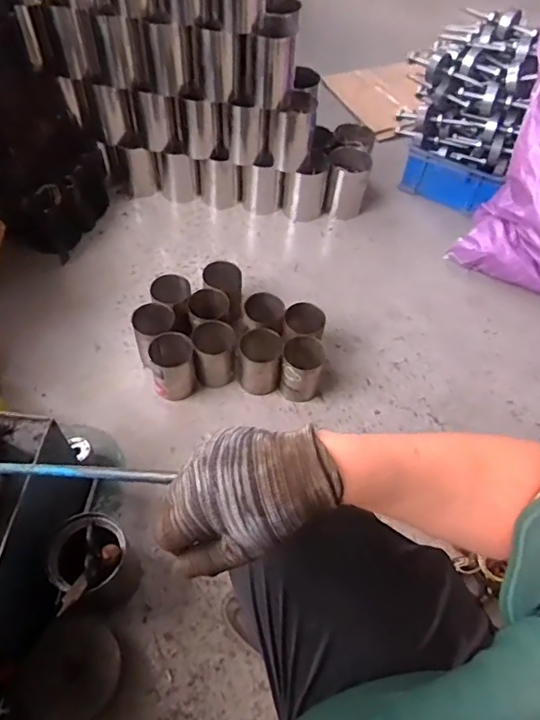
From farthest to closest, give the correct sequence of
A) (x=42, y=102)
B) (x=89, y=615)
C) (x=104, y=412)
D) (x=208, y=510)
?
(x=42, y=102) > (x=104, y=412) > (x=89, y=615) > (x=208, y=510)

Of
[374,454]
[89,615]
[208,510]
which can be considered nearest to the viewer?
[208,510]

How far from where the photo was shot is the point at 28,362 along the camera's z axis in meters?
1.169

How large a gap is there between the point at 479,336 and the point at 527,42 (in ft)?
2.491

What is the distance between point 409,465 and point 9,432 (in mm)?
654

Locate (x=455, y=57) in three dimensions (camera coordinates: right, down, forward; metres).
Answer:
(0.495, -0.808, 1.385)

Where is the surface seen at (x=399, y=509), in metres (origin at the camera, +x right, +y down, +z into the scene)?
(0.110, 0.126, 0.441)

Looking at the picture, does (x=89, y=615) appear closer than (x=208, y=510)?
No

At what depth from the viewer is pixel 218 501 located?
1.215 ft

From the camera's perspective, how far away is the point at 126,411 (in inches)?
44.52

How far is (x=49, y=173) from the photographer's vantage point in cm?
132.4

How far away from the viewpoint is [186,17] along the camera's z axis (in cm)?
115.3

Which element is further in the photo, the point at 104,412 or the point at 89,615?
the point at 104,412

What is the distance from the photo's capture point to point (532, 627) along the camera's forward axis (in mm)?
297

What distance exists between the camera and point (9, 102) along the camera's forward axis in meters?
1.212

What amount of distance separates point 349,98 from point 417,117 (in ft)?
1.516

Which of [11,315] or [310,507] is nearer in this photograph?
[310,507]

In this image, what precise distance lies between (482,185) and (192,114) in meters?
0.814

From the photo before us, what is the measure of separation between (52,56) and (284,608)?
1.332 meters

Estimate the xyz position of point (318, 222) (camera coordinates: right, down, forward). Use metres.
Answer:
(0.142, -0.403, 1.516)

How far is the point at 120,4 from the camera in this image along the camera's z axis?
115.1cm

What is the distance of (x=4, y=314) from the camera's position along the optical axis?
122.2cm

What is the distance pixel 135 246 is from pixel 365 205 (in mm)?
698
